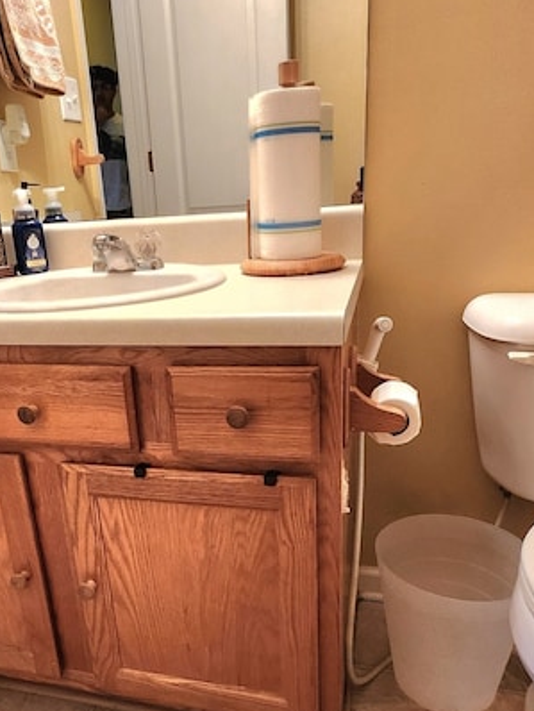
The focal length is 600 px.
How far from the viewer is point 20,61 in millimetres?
1410

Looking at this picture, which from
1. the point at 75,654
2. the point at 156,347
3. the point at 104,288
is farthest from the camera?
the point at 104,288

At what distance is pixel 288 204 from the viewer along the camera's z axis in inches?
45.3

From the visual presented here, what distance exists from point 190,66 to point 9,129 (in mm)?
481

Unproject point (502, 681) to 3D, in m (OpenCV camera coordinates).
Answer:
(0.48, 0.69, 1.26)

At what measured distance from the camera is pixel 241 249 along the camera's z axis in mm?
1354

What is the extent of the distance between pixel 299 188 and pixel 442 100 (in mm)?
317

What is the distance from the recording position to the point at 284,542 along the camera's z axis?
2.94 ft

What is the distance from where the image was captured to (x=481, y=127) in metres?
1.21

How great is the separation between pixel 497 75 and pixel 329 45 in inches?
12.6

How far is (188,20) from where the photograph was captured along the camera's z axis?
1361 millimetres

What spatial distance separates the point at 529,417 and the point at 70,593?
89 centimetres

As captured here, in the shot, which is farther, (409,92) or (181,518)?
(409,92)

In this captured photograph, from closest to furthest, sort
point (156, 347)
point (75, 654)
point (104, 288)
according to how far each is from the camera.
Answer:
point (156, 347), point (75, 654), point (104, 288)

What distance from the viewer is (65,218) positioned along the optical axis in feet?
4.90

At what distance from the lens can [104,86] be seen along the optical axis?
4.73 feet

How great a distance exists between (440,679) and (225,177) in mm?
1134

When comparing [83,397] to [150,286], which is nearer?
[83,397]

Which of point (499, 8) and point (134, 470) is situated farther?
point (499, 8)

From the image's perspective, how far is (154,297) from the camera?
0.96 meters

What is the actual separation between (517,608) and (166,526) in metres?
0.54

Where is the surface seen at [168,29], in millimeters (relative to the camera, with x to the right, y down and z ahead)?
(-227, -700, 1382)

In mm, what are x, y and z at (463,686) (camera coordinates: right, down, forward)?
(374, 649, 1160)
